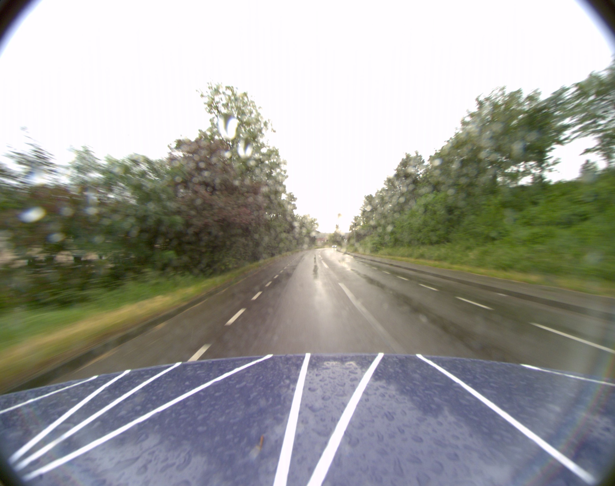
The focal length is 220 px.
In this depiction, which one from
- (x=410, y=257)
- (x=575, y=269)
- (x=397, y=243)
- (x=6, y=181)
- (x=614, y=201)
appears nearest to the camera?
(x=6, y=181)

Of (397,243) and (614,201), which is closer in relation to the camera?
(614,201)

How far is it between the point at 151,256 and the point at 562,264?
46.0ft

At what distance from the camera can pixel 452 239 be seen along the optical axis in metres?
14.5

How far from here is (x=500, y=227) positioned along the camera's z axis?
1096cm

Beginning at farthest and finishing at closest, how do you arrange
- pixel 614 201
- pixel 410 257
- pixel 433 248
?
pixel 410 257
pixel 433 248
pixel 614 201

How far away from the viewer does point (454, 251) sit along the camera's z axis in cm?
1275

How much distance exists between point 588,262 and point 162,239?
14.2 metres

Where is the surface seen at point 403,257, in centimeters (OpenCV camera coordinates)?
(809, 99, 1842)

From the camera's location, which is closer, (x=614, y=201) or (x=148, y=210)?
(x=148, y=210)

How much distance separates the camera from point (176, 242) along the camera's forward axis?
28.2ft

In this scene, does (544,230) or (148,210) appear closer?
(148,210)

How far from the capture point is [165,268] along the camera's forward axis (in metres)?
8.35

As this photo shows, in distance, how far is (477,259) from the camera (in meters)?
10.5

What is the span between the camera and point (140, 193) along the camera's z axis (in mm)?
6298

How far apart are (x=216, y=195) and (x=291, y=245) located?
27.7 metres

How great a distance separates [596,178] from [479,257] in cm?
728

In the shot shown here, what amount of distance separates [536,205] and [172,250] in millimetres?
19167

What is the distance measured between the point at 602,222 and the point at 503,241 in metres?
2.88

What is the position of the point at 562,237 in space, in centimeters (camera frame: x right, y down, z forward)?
(975, -29, 830)

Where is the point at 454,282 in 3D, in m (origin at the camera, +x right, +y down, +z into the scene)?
(5.54, 1.40, 8.19)

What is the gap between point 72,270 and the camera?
5.90 m

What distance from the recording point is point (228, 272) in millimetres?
9517
